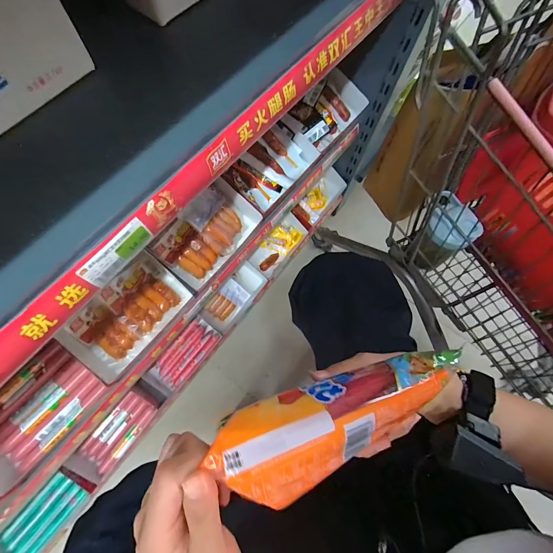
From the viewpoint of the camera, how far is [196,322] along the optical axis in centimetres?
80.5

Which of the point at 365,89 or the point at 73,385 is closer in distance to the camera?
the point at 73,385

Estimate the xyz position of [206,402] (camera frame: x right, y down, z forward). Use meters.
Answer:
(-0.214, 0.374, 0.931)

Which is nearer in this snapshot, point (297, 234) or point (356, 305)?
point (356, 305)

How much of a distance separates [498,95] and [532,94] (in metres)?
0.177

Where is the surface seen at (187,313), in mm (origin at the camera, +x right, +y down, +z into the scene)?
(-178, 71, 597)

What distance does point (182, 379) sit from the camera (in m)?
0.787

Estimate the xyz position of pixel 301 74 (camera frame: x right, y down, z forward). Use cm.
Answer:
(3.3, -27.2, 38.6)

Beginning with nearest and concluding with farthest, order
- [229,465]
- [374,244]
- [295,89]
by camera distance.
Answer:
[229,465] → [295,89] → [374,244]

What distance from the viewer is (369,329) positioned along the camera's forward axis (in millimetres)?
563

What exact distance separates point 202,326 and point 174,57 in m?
0.605

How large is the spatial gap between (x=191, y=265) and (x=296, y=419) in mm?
422

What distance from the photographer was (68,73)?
1.115ft

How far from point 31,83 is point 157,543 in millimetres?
447

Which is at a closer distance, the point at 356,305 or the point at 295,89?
the point at 295,89

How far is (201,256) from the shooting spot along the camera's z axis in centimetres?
57.6

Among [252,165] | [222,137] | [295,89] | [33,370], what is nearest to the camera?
[222,137]

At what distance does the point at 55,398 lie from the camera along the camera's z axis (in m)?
0.509

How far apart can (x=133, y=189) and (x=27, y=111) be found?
162 millimetres

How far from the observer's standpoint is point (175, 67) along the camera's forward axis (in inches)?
16.57

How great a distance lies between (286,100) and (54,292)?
0.354 m

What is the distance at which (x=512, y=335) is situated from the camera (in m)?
0.634

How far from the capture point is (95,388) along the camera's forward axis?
524 millimetres
